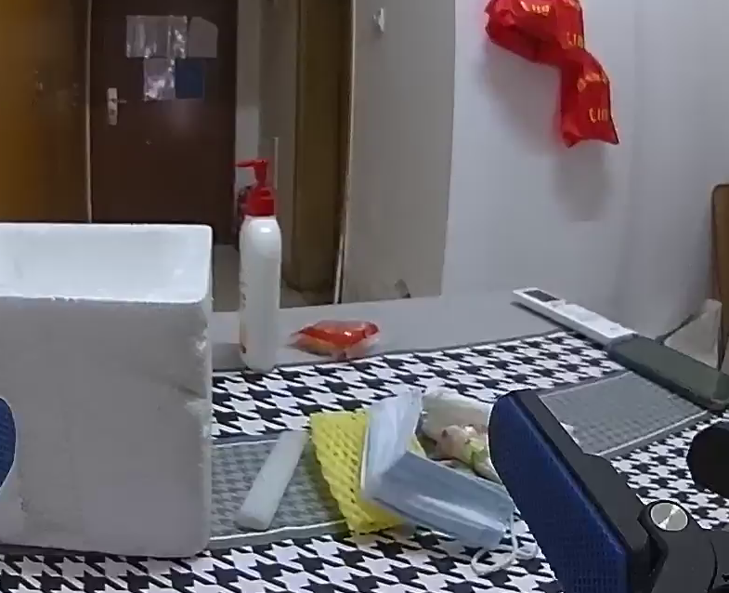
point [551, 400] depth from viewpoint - 52cm
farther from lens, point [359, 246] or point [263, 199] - point [359, 246]
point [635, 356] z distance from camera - 59cm
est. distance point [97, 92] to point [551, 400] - 377cm
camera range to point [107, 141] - 351cm
